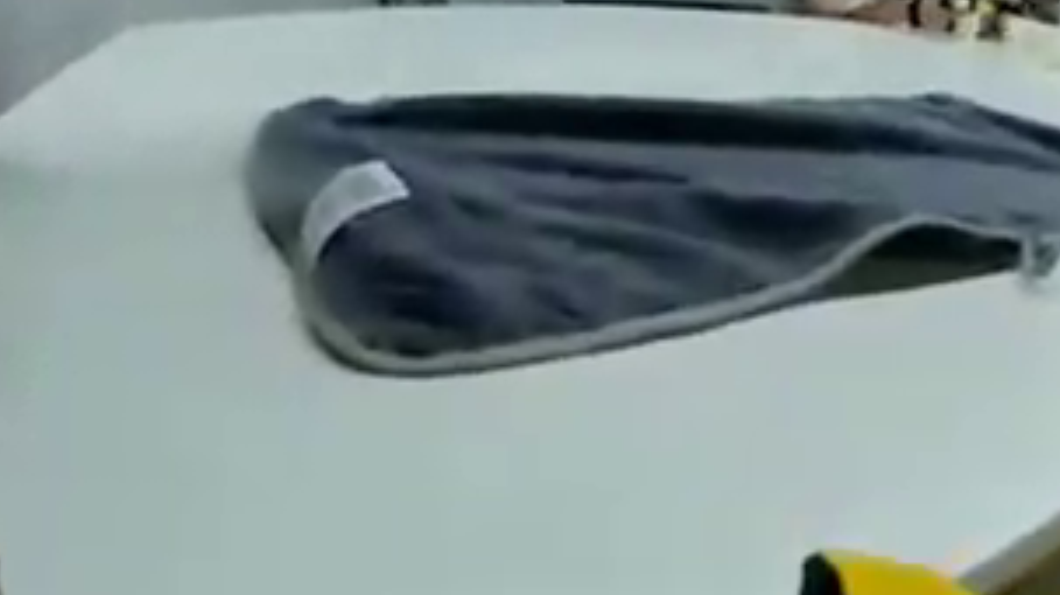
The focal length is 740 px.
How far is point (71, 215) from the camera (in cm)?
36.5
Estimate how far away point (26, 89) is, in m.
2.541
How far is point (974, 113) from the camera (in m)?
0.546
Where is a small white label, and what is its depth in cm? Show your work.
Pixel: (358, 190)
Edge pixels: (302, 235), (393, 171)
Size in the image = √((393 − 302)² + (235 − 171)²) = 111 px
Actual size ≈ 4.4 cm
Depth = focal length × actual size / size in the image = 740 × 4.4 / 111 = 29.3 cm
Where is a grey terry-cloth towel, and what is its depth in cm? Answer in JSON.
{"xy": [491, 229], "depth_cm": 30.1}
